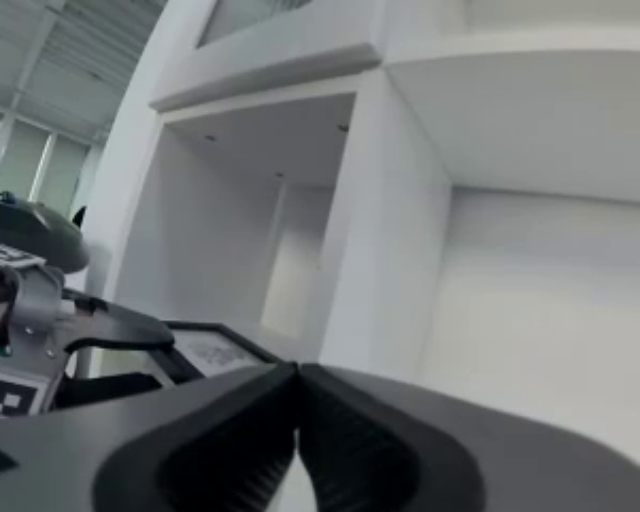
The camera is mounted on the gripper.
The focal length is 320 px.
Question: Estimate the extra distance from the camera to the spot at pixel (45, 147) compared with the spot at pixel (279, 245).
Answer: 3.49 m.

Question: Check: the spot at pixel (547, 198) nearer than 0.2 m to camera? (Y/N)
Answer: N.

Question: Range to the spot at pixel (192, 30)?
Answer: 0.30 m.

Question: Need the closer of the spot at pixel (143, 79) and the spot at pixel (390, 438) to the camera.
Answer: The spot at pixel (390, 438).

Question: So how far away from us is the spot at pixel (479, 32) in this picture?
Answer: 0.36 m.

